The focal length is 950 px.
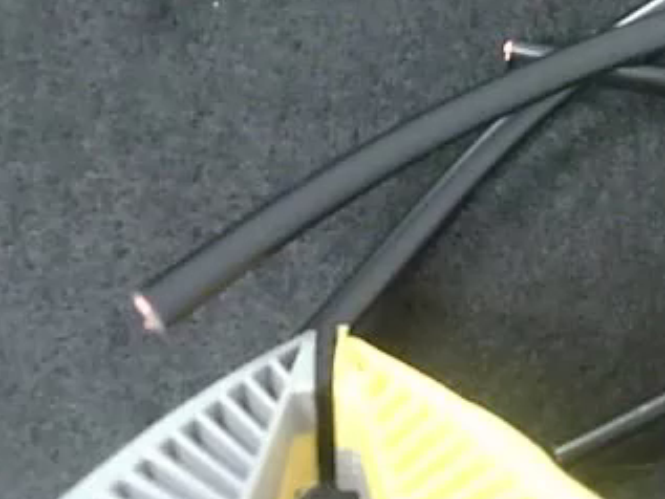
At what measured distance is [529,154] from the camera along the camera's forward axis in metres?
0.136

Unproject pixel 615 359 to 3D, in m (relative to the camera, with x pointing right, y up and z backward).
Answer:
(0.040, -0.015, -0.134)

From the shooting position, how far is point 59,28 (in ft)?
0.475

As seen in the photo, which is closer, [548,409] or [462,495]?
[462,495]

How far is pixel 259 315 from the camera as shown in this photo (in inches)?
5.52

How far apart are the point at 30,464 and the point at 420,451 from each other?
7.0 centimetres

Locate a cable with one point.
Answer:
[561, 80]

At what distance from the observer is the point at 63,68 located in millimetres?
144

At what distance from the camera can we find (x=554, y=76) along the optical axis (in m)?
0.127

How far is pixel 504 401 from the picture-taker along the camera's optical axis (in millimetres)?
135

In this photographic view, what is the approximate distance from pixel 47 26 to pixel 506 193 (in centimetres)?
7.3

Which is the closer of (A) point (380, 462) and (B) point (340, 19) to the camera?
(A) point (380, 462)

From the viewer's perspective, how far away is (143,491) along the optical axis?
0.093 m

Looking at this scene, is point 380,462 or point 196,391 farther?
point 196,391

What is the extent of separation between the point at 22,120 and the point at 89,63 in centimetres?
1.3

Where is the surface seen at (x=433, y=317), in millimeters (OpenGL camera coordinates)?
(14, -10, -137)

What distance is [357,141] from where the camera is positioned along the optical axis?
0.457ft

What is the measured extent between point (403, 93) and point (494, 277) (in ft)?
0.098
